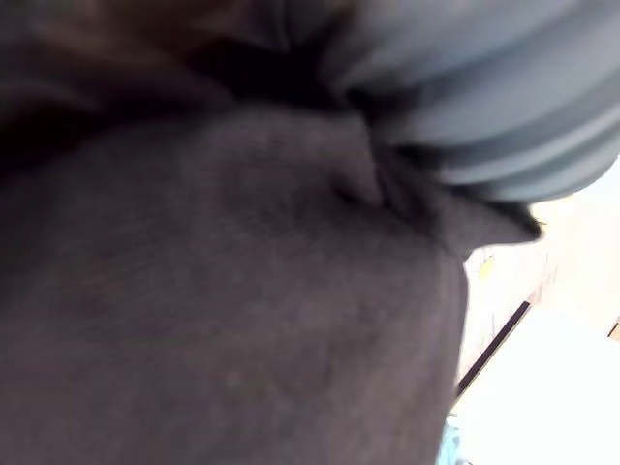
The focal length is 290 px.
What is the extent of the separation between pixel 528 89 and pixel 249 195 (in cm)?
4.3

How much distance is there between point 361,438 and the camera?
4.9cm

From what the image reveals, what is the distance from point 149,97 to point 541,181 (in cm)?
6.4

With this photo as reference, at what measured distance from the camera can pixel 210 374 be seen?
41mm

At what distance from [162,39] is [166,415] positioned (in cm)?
5.4

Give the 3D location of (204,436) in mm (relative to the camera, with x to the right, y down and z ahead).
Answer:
(-15, 26, 40)

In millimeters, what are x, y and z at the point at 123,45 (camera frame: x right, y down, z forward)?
(-29, -29, 43)

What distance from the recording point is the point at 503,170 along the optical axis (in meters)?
0.047

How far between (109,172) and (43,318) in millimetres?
21

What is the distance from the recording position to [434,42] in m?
0.040

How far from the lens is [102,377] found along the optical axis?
1.45 inches

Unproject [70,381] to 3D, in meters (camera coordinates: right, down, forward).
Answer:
(-0.030, 0.017, 0.036)

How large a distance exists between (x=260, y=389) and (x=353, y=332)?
0.056 feet

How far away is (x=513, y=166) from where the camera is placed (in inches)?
1.83

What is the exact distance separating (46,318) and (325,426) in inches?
1.64

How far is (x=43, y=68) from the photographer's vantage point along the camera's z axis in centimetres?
5.2

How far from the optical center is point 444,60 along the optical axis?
0.042 m

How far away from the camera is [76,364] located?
0.036 metres
